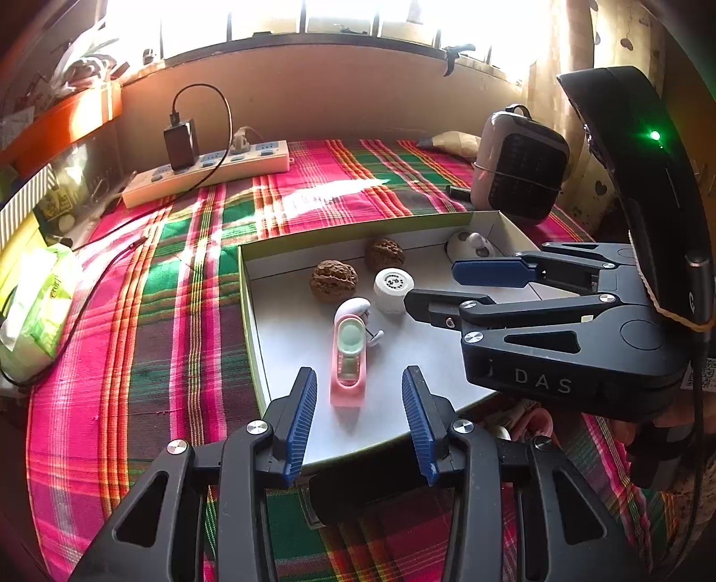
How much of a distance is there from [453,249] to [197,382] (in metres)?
0.22

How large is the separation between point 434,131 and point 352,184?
359mm

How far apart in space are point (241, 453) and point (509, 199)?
1.093ft

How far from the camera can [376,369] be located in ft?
0.53

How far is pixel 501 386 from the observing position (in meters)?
0.08

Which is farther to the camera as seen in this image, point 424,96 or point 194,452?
point 424,96

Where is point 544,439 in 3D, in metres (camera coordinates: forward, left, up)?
(0.063, -0.057, -0.041)

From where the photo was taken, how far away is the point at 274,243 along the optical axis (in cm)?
18.4

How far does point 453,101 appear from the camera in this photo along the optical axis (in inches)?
18.20

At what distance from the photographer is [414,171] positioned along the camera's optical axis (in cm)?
36.8

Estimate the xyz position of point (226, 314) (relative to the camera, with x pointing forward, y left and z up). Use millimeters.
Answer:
(179, 93, -7)

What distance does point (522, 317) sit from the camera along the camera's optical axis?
9.3 cm

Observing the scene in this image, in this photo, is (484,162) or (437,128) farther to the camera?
(437,128)

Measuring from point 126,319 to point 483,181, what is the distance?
1.229 ft

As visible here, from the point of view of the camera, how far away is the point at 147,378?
0.460 ft

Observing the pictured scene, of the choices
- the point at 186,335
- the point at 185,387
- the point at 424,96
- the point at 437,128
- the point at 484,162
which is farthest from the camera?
the point at 437,128

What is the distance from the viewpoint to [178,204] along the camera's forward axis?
0.28 m
